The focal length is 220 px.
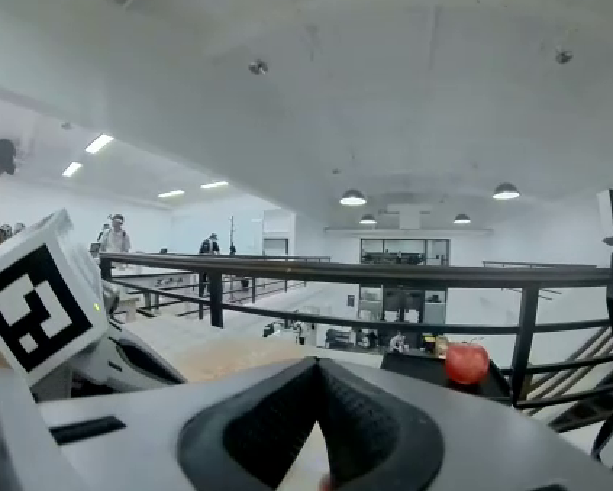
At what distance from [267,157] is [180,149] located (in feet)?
5.530

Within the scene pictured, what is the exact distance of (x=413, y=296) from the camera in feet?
23.559

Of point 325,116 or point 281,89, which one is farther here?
point 325,116

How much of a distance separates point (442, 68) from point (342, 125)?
1.811m

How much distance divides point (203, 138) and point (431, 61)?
3.154 meters

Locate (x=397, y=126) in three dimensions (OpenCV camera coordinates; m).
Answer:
(1.579, -2.104, 3.393)

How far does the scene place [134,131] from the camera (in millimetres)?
1902

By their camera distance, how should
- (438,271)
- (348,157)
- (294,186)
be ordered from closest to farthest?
(438,271) < (348,157) < (294,186)

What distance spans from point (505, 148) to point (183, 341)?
548.1cm

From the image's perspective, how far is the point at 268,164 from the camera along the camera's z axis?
12.993 feet

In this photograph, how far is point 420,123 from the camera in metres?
3.218

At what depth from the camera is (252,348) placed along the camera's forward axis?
2.070ft

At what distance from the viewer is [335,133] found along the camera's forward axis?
372.8 centimetres

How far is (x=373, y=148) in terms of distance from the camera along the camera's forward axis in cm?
408.3

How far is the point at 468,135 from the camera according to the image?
3.192 metres

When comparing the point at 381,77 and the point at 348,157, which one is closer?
the point at 381,77

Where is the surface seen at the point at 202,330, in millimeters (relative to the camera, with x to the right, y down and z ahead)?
(-389, 314, 742)

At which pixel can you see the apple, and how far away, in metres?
(468, 362), 0.291 metres
